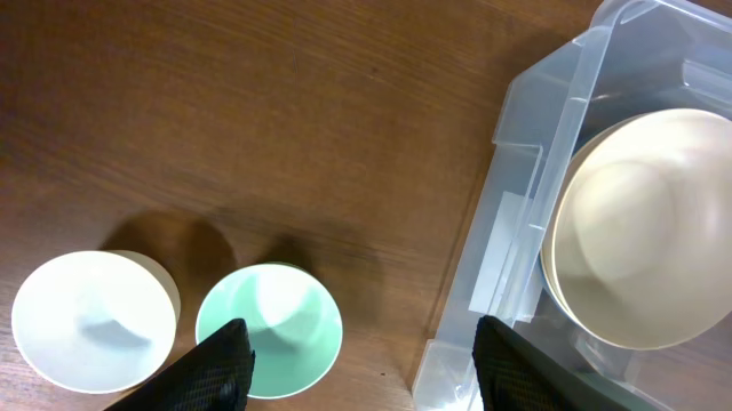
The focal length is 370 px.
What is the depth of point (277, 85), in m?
0.329
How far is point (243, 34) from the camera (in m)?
0.321
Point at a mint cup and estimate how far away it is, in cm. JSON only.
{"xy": [270, 295], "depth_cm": 35.1}
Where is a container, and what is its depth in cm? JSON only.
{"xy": [646, 63], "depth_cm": 28.2}
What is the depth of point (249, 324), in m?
0.352
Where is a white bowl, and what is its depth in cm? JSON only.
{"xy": [638, 240], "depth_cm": 35.8}
